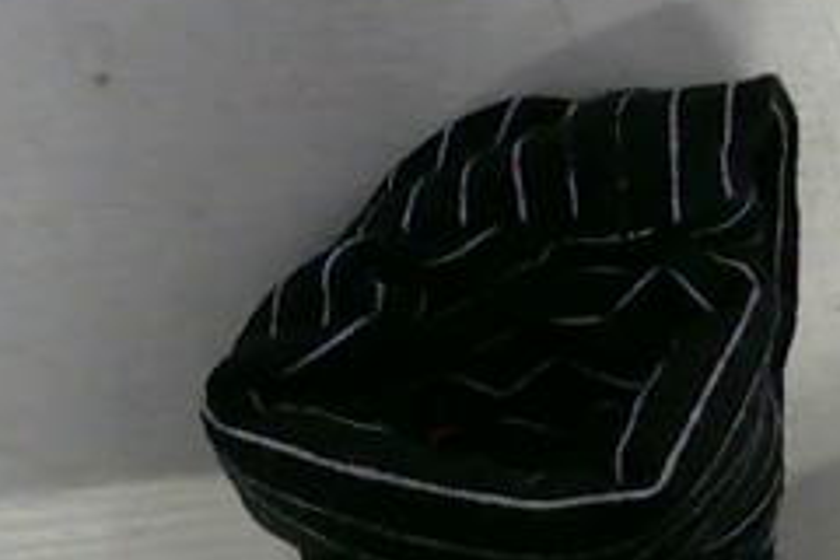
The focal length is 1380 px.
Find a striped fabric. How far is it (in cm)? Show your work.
Pixel: (502, 411)
Edge pixels: (261, 521), (772, 544)
Span in the image = √((772 − 261)² + (544 − 521)²) = 512 px
True span ≈ 5.3 cm
Distance from the camera = focal length × true span ÷ span in the image = 1380 × 5.3 ÷ 512 = 14.3 cm
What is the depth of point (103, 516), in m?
0.153
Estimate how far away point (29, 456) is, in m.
0.143
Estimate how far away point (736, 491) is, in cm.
13.3
